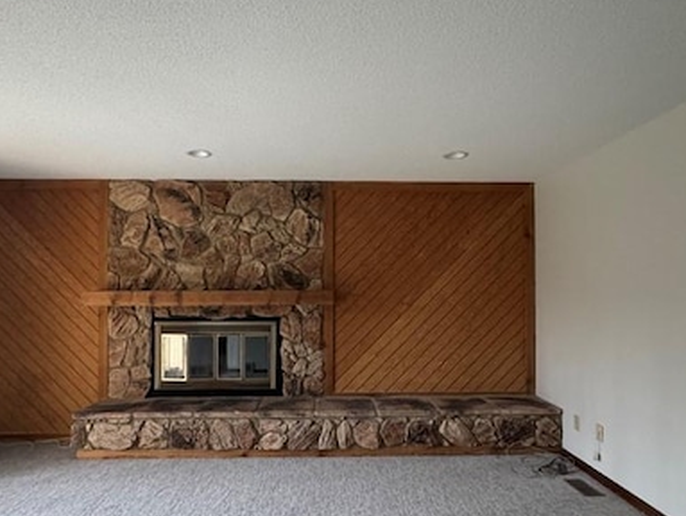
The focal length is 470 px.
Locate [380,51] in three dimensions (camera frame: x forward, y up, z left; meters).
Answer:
(2.10, 0.88, -0.16)

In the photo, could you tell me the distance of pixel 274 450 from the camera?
12.7ft

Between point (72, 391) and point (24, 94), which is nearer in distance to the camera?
point (24, 94)

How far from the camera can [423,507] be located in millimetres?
2897

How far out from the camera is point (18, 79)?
2.37 m

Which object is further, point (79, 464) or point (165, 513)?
point (79, 464)

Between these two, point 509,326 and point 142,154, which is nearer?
point 142,154

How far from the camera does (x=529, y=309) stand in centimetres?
456

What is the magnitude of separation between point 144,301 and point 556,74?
3.74 metres

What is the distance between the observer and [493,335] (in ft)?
14.9

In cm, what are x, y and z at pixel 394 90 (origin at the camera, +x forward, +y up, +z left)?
(252, 86, -27)

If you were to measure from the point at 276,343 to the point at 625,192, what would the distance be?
10.2 ft

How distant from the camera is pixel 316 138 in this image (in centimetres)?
333

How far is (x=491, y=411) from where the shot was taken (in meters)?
3.93

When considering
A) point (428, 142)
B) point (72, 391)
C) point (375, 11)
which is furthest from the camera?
point (72, 391)

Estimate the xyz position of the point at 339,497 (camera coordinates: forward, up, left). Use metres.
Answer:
(3.06, -1.61, 0.02)

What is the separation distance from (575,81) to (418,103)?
0.79 m

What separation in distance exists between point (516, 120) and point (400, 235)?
71.7 inches

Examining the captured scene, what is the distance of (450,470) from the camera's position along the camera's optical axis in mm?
3546

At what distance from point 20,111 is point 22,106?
0.10 metres

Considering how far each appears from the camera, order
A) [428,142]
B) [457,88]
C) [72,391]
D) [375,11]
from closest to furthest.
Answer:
1. [375,11]
2. [457,88]
3. [428,142]
4. [72,391]

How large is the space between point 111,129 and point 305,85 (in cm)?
147

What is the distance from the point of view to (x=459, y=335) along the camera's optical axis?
14.9 ft
